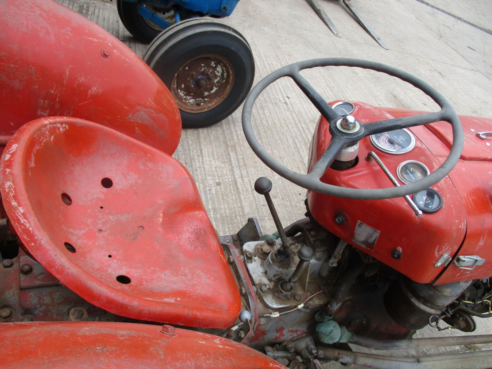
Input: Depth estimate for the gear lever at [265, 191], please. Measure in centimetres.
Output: 143
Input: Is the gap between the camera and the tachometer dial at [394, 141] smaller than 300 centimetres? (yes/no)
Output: yes
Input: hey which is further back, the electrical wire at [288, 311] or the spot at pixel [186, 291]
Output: electrical wire at [288, 311]
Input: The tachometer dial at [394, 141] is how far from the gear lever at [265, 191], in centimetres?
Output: 31
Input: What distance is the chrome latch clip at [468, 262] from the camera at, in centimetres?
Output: 132
